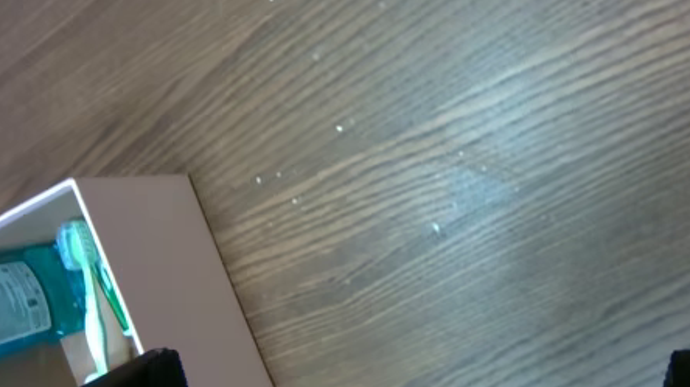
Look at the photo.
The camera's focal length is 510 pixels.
How far should the hand move laterally to line up with the teal bottle at (2, 299) in centimetres?
left: 29.7

How much more must the gripper move forward for its fingers to be level with the teal bottle at (2, 299) in centimetres? Leave out the unit.
21.9

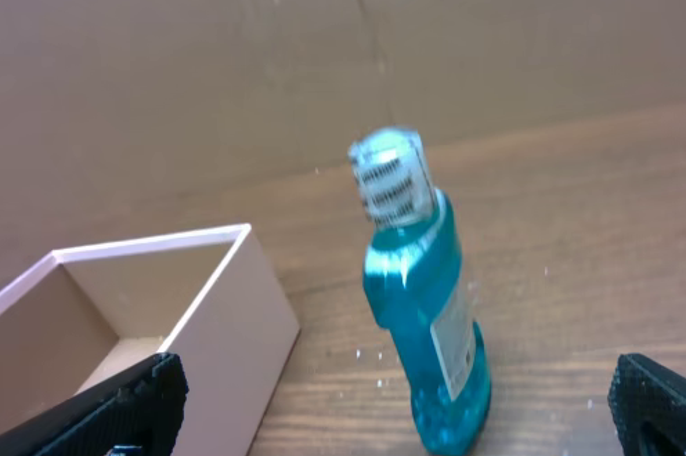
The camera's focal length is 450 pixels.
How far should the hand move laterally to line up with the teal bottle at (412, 279) in centimetres?
right: 0.8

How much more must the gripper move forward for its fingers to be level with the teal bottle at (412, 279) in centimetres? Leave out the unit.
8.4

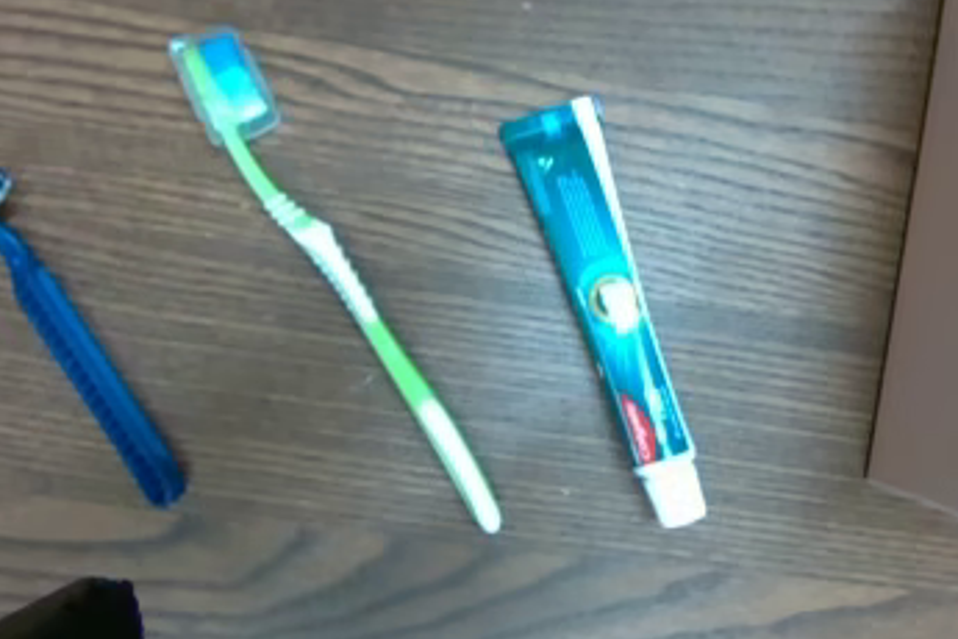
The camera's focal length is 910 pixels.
How far should the hand move laterally to line up with the toothpaste at (551, 140) in centimetres?
left: 0.4

How much more must the gripper move forward for its fingers to be level with the toothpaste at (551, 140) in centimetres? Leave out the unit.
22.7

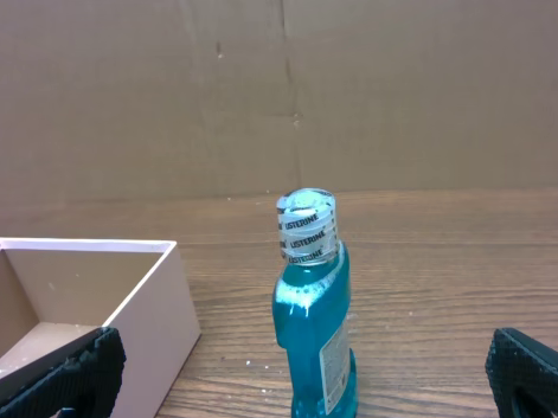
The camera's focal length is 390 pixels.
How far should the hand move laterally to line up with the teal bottle at (312, 289) in centimetres?
right: 0.6

How much more must the gripper move forward for its fingers to be level with the teal bottle at (312, 289) in centimetres? Leave out the unit.
9.0

